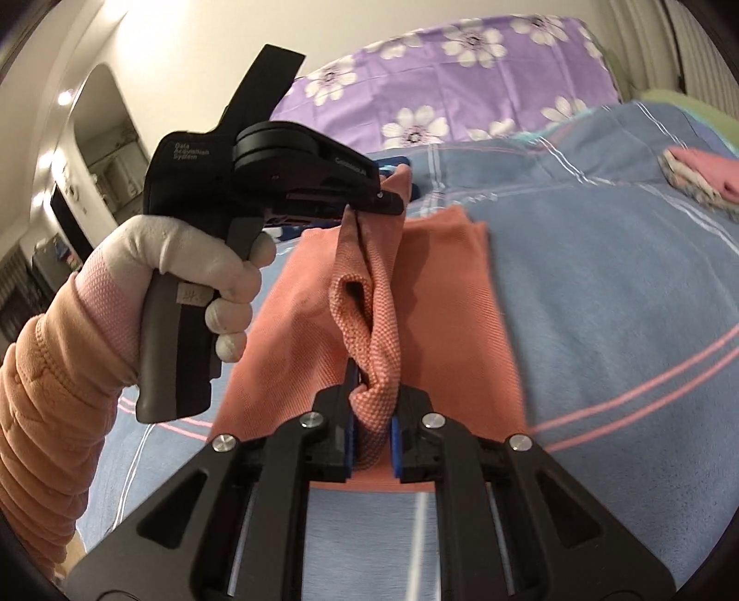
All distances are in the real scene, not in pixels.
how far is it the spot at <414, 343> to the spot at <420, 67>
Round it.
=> 107 cm.
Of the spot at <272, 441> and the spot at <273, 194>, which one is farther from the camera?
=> The spot at <273, 194>.
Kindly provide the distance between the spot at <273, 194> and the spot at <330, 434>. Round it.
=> 11 cm.
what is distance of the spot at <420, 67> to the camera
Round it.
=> 79 cm.
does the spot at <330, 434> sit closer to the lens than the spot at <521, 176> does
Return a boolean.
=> True
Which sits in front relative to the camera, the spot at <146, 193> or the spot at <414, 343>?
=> The spot at <146, 193>.
